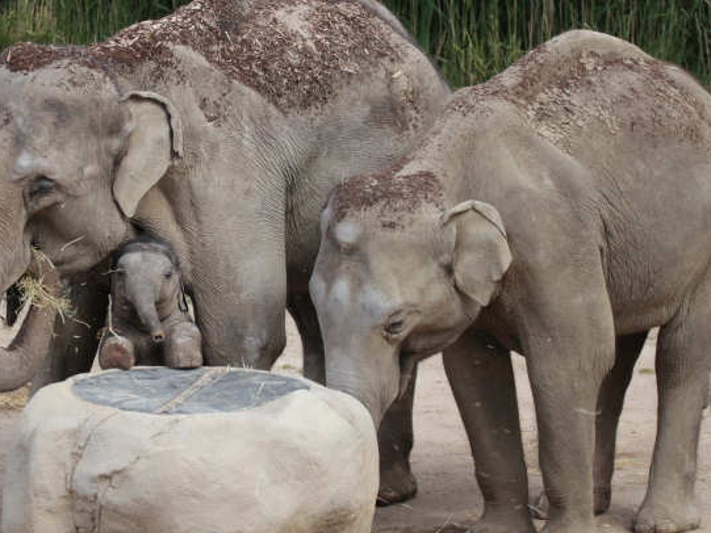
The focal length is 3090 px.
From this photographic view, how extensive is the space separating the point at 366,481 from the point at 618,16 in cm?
1431

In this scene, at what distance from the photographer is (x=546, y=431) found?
1021cm

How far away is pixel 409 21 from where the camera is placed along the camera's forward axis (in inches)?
901

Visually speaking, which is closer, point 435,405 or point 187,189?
point 187,189

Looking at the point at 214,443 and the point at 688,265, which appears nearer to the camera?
the point at 214,443

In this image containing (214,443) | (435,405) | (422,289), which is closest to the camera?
(214,443)

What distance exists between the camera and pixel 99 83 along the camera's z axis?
9679 mm

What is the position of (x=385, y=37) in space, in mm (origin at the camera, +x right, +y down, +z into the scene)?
(108, -820, 11058)

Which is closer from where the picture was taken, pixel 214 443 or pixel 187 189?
pixel 214 443

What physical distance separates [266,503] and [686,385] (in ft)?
10.9

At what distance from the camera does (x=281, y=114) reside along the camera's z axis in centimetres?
1040

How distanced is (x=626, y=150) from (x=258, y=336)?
1.39 m

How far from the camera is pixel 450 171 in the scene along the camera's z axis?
9.85m

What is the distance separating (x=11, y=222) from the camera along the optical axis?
9300 mm

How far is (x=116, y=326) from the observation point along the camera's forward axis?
9993 millimetres

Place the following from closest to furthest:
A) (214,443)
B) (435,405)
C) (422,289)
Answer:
(214,443)
(422,289)
(435,405)

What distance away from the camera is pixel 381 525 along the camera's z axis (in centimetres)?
1120

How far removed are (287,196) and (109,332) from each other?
0.96 m

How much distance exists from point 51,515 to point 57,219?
1.59 metres

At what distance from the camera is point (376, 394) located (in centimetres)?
952

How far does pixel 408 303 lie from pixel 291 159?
3.72 feet

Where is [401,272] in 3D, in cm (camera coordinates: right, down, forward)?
(14, 2, 948)

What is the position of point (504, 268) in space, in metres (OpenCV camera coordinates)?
(0.46, 0.01, 9.55)
